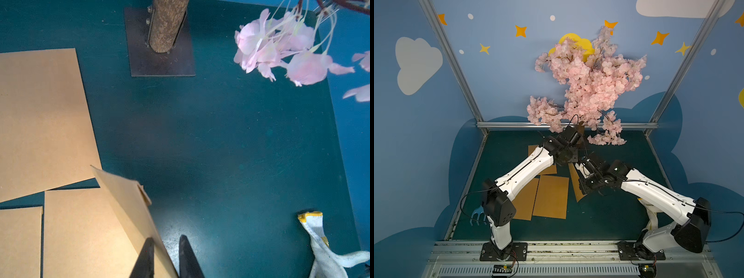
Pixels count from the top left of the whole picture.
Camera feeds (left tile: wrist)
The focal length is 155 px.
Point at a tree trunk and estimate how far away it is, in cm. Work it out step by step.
Location: (166, 23)
Edges: (150, 21), (180, 27)
Size in the image = sqrt((180 - 150)^2 + (27 - 21)^2) = 31 px
Physical size ≈ 5.4 cm
Depth = focal length * physical size / size in the image = 155 * 5.4 / 31 = 27.0 cm
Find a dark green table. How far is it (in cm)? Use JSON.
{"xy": [235, 144], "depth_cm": 36.0}
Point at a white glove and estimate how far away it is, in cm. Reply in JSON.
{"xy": [322, 246], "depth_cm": 34.8}
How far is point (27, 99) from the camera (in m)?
0.273
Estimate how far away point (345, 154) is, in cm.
42.9
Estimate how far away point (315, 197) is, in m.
0.402
